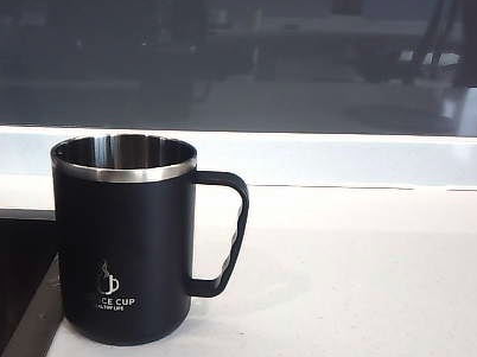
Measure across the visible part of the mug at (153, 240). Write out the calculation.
Real size ≈ 12.4 cm
Edges: (146, 136), (161, 336)
Size in the image = √((161 - 146)² + (336 - 136)²) = 201 px
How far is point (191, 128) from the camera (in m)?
0.60
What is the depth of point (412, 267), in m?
0.42
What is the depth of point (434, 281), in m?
0.40
